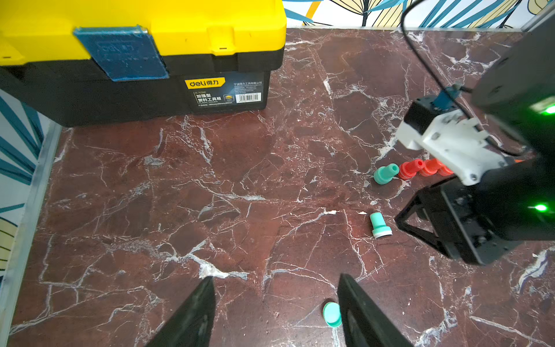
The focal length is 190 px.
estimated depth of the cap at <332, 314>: 26 centimeters.
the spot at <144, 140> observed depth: 32 centimeters.
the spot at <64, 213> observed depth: 27 centimeters.
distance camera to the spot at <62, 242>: 26 centimeters.
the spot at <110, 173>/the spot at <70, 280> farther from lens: The spot at <110, 173>.
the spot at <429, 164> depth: 34 centimeters.
